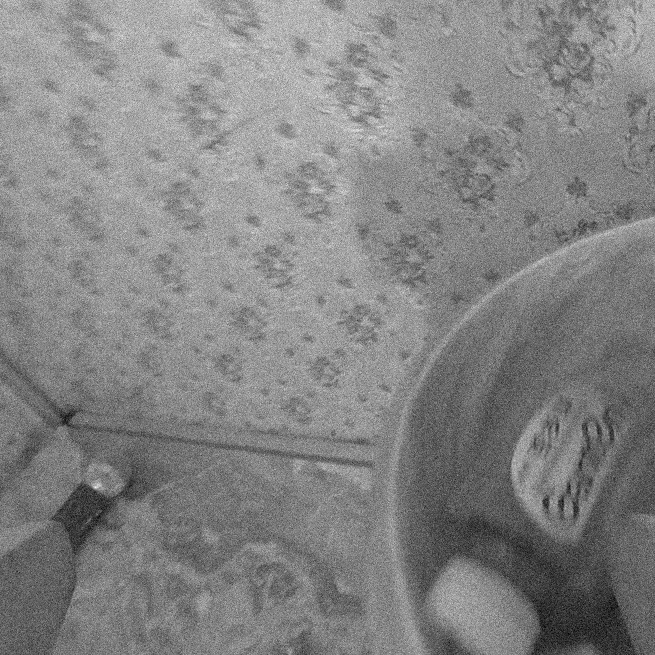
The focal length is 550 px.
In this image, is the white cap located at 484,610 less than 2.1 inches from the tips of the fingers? no
